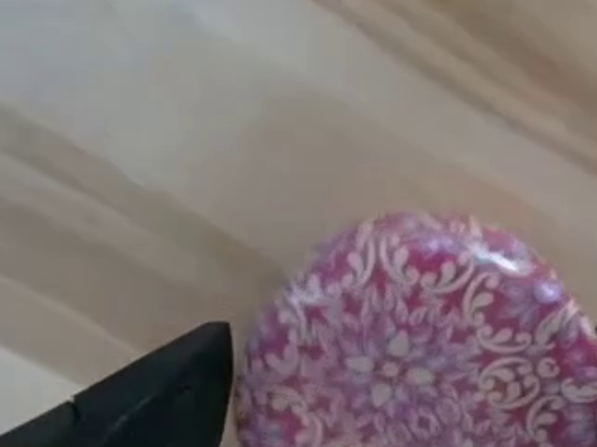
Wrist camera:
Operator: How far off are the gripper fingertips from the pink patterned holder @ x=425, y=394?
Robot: 16 mm
